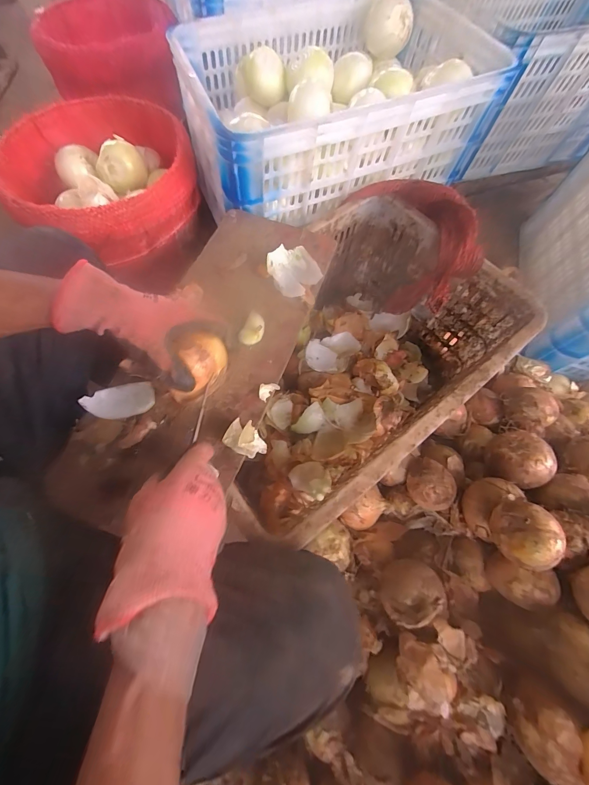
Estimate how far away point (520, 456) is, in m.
0.514
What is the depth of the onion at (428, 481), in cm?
55.1
